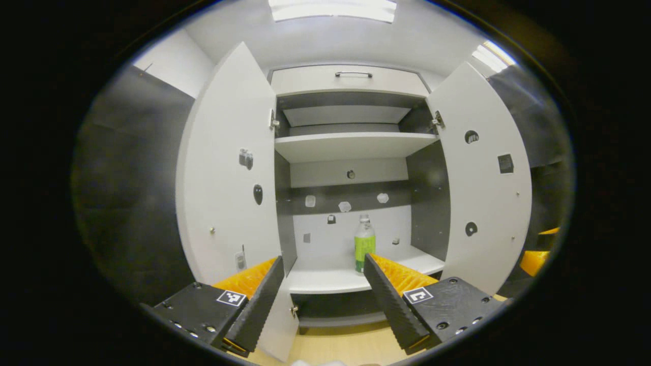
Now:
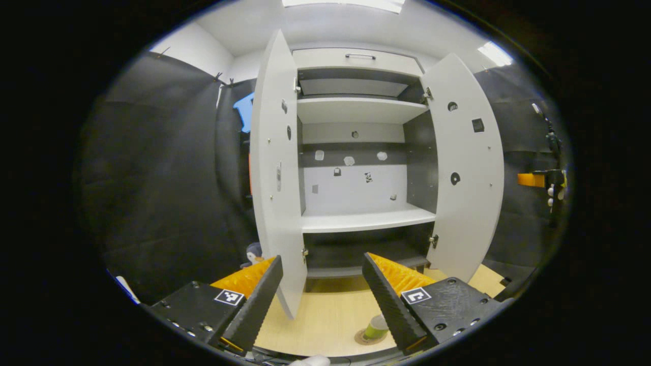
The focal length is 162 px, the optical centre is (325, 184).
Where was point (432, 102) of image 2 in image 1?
[443, 131]
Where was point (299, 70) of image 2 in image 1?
[279, 96]
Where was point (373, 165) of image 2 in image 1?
[373, 210]
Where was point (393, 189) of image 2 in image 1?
[395, 233]
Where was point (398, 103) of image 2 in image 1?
[401, 135]
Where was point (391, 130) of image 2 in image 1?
[392, 166]
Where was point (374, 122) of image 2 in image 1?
[372, 157]
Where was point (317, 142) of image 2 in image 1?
[307, 185]
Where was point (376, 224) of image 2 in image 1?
hidden
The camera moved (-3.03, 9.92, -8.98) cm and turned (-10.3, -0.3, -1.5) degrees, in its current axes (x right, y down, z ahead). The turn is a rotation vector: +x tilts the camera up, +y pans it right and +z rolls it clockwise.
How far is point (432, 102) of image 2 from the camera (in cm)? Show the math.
Match in image 1: (443, 131)
Lens distortion: too large to triangulate
Estimated depth ≈ 39.9 cm
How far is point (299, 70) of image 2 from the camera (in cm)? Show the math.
Match in image 1: (279, 96)
Lens distortion: too large to triangulate
Estimated depth ≈ 42.3 cm
